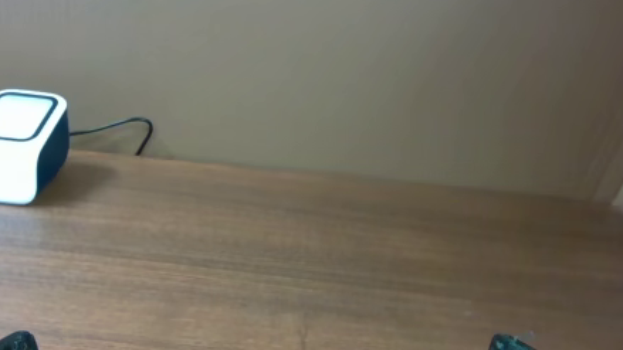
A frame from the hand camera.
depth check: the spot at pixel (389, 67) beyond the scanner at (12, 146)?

Yep.

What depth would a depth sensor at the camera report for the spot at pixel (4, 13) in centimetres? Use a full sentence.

The spot at pixel (4, 13) appears at a camera distance of 52.3 centimeters.

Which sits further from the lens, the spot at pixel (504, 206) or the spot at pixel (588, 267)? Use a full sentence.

Comparing the spot at pixel (504, 206) and the spot at pixel (588, 267), the more distant object is the spot at pixel (504, 206).

